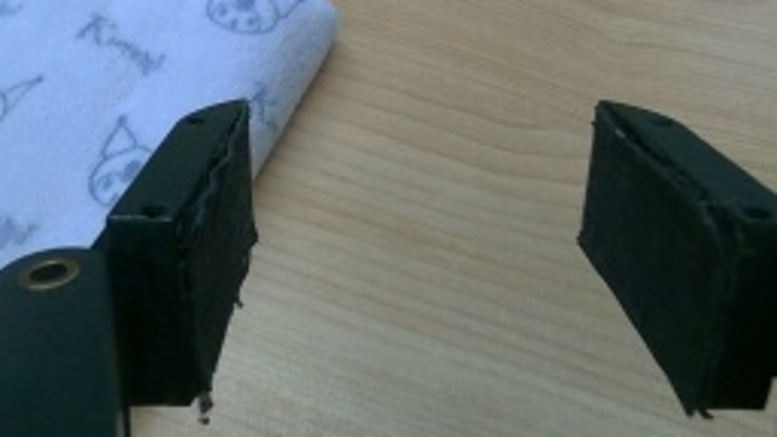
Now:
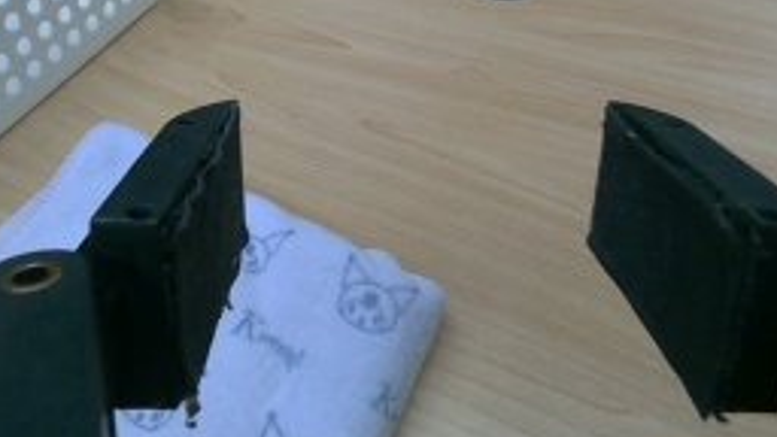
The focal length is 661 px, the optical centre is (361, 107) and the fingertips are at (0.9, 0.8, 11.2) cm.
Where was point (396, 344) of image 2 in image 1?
[274, 46]
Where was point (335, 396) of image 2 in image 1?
[199, 94]
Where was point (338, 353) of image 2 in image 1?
[204, 55]
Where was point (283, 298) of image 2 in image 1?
[141, 5]
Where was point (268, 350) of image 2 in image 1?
[119, 55]
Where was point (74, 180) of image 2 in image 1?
out of view
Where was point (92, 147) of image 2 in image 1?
out of view
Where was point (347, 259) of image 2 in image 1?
out of view
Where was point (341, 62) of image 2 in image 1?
out of view
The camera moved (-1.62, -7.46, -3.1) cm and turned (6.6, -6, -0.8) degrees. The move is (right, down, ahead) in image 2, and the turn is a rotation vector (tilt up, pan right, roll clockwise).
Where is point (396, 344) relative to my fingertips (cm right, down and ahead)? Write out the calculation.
Same point in image 1: (274, 46)
Lens distortion: small
With the camera's turn undone = (274, 46) rotated by (-6.6, 6, 0.8) degrees = (344, 122)
Shift in y = 122 − 344 = -222 px
Pixels from centre = 122 − 107 = 15 px
Depth = (focal length × move down − pixels from centre × move ahead) / shift = (661 × (-7.46) − 15 × (-3.1)) / (-222) = (-4931.06 − (-46.5)) / (-222) = -4884.56 / (-222) = 22.0 cm
Right of the camera = (x − centre x) × depth / focal length = (396 − 361) × 22.0 / 661 = 1.2 cm
Down from the camera = (y − centre y) × depth / focal length = (344 − 107) × 22.0 / 661 = 7.9 cm
Offset = (right, down, depth) − fingertips = (1.2, 7.9, 22.0) − (0.9, 0.8, 11.2) = (0.3, 7.1, 10.8) cm
Would closing now pinch that exact spot? no
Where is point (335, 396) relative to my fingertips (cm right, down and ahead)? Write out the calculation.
Same point in image 1: (199, 94)
Lens distortion: small
With the camera's turn undone = (199, 94) rotated by (-6.6, 6, 0.8) degrees = (270, 168)
Shift in y = 168 − 396 = -228 px
Pixels from centre = 168 − 107 = 61 px
Depth = (focal length × move down − pixels from centre × move ahead) / shift = (661 × (-7.46) − 61 × (-3.1)) / (-228) = (-4931.06 − (-189.1)) / (-228) = -4741.96 / (-228) = 20.8 cm
Right of the camera = (x − centre x) × depth / focal length = (335 − 361) × 20.8 / 661 = -0.8 cm
Down from the camera = (y − centre y) × depth / focal length = (396 − 107) × 20.8 / 661 = 9.1 cm
Offset = (right, down, depth) − fingertips = (-0.8, 9.1, 20.8) − (0.9, 0.8, 11.2) = (-1.7, 8.3, 9.6) cm
Would closing now pinch that exact spot? no
